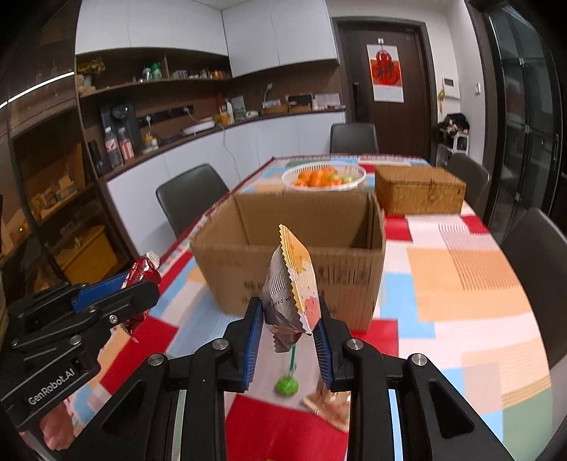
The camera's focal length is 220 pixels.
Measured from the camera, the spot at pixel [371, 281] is 21 cm away.
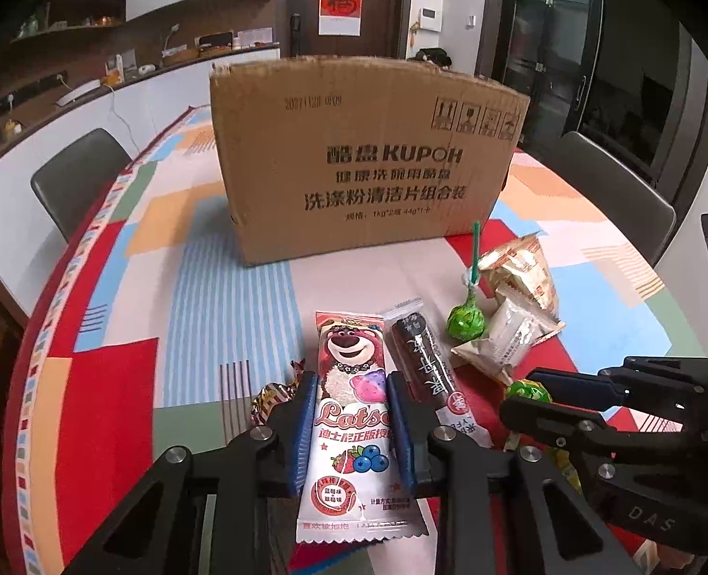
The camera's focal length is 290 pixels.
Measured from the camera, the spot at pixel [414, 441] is 7 cm away.
